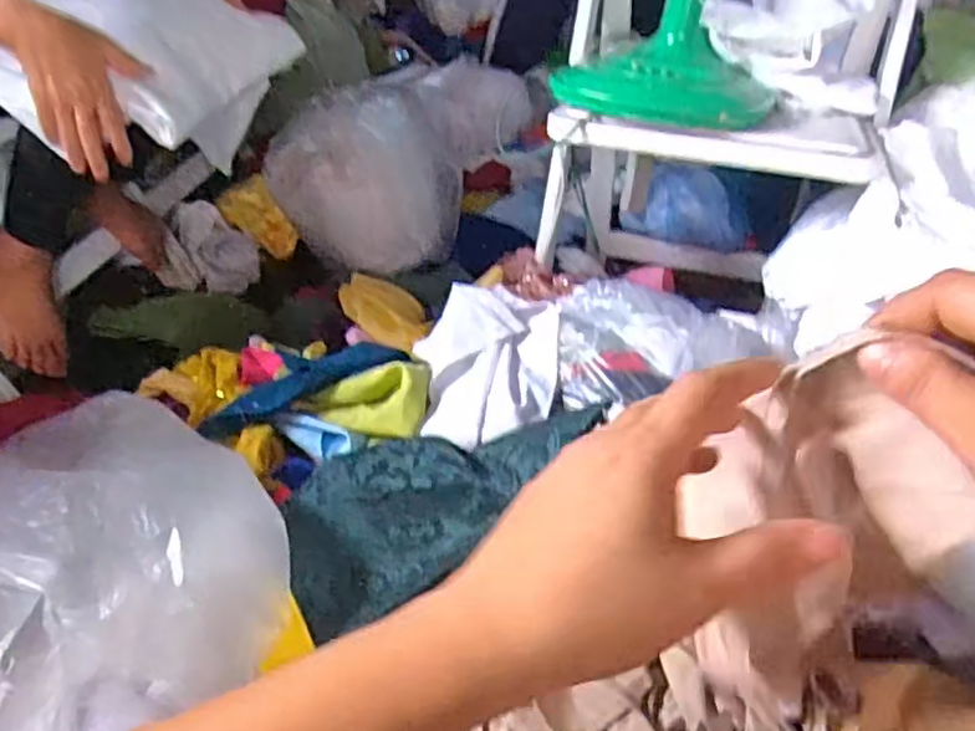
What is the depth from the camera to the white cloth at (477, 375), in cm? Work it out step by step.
Opposite edges: (471, 284), (471, 449)
Real size across the view ≈ 20.0 cm
Size in the image = 449 - 284 = 165 px
Focal length ≈ 770 px
Distance from the camera = focal length * real size / size in the image = 770 * 20.0 / 165 = 93.3 cm
